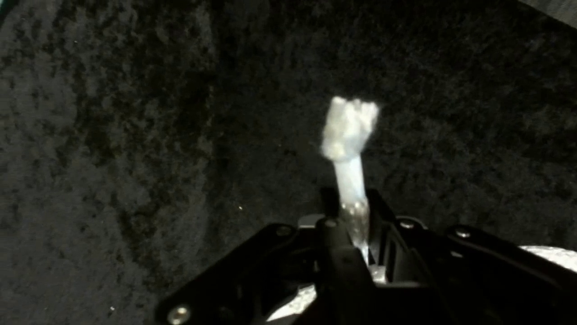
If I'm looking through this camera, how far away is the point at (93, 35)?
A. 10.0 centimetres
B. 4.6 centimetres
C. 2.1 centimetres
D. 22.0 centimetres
D

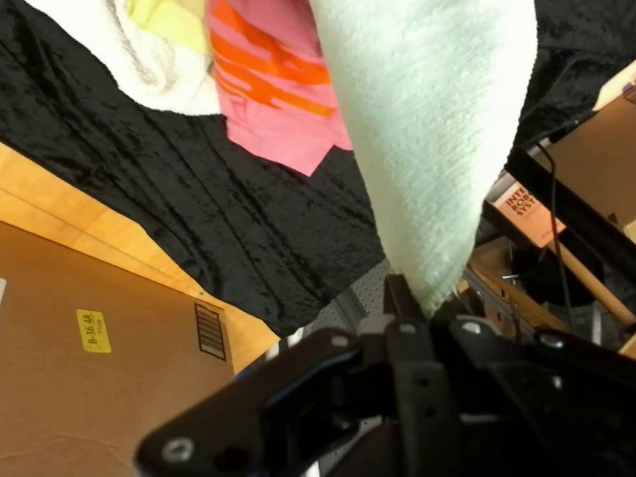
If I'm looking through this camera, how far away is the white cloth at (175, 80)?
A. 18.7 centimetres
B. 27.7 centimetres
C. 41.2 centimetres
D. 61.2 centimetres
C

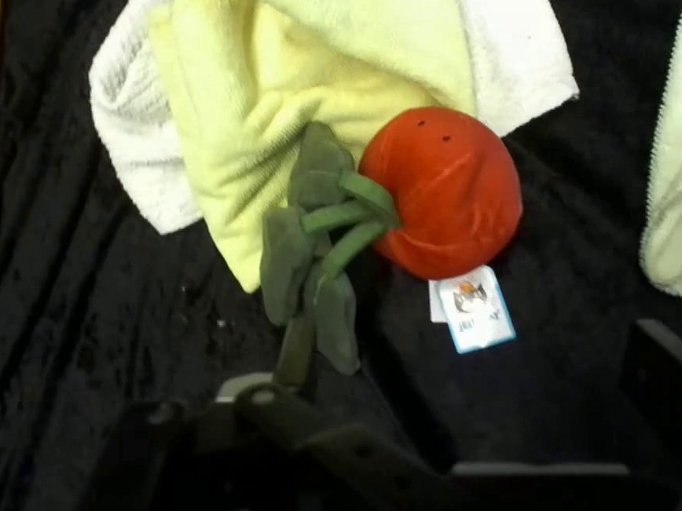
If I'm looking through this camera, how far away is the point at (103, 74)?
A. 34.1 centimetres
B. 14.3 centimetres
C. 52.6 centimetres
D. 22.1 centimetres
A

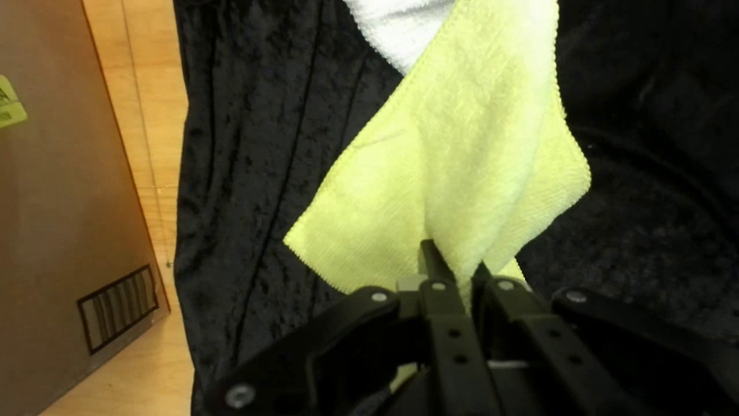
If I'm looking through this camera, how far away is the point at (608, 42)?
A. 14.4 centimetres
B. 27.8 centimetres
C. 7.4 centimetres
B

